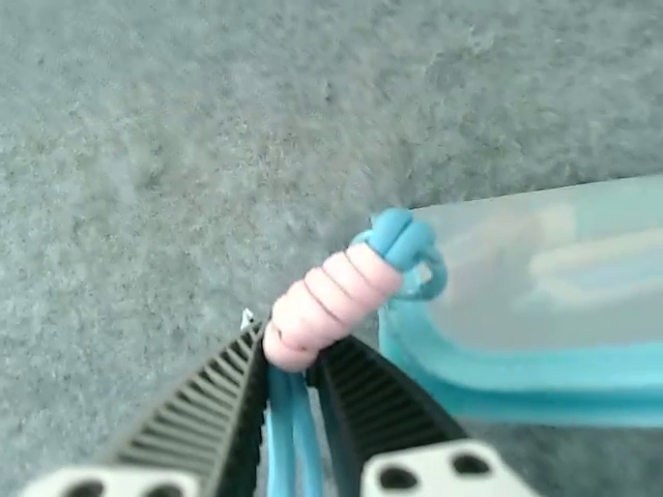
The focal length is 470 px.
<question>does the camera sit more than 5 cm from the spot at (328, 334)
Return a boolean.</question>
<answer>True</answer>
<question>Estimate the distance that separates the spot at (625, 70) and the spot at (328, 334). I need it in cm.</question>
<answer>18.5</answer>
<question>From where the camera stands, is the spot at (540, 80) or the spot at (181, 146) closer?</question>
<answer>spot at (540, 80)</answer>
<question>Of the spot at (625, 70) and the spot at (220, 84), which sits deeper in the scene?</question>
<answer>spot at (220, 84)</answer>
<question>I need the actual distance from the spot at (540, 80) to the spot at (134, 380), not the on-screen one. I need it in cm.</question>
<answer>22.8</answer>
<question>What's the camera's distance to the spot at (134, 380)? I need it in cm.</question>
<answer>22.0</answer>
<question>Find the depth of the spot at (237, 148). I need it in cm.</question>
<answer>23.1</answer>
